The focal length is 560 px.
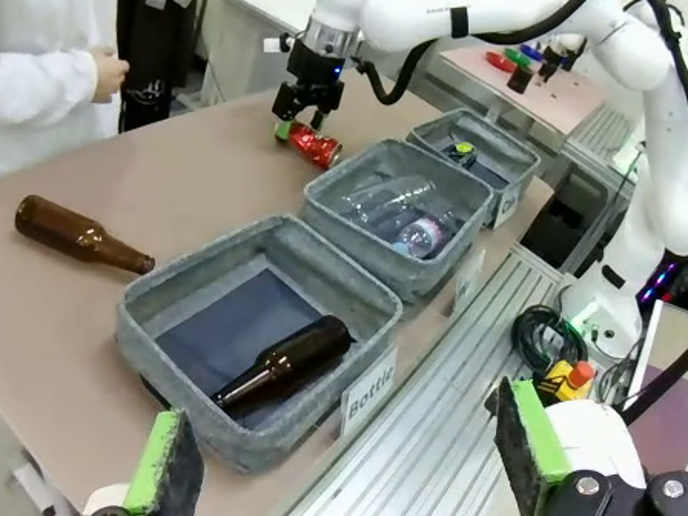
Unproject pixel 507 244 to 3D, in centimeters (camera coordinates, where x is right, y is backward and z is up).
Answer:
(31.6, -104.4, 2.5)

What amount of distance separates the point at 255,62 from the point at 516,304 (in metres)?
1.89

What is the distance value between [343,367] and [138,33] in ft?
4.53

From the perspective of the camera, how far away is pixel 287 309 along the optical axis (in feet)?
2.35

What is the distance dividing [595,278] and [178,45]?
1402 millimetres

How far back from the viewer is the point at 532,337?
1.03 m

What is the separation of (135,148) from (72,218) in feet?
0.85

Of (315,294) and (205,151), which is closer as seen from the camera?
(315,294)

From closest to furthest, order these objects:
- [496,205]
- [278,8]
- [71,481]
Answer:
[71,481] < [496,205] < [278,8]

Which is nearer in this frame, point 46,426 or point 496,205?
point 46,426

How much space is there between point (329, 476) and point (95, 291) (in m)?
0.39

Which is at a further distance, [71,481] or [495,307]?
[495,307]

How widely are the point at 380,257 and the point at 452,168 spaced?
0.953 feet

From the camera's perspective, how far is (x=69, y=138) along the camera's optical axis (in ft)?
2.75

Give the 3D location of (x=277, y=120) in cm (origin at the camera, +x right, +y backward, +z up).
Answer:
(-12.9, -106.1, 26.9)

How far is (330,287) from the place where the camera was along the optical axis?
73.8cm

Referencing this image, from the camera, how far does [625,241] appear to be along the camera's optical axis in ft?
3.36

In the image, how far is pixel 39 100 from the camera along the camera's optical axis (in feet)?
2.19

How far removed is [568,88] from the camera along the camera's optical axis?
2657mm

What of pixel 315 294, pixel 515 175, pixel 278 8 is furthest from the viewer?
pixel 278 8

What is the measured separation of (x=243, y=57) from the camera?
252.7cm

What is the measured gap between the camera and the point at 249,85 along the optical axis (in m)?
2.58

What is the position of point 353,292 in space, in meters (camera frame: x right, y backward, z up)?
(0.013, -0.716, -0.044)
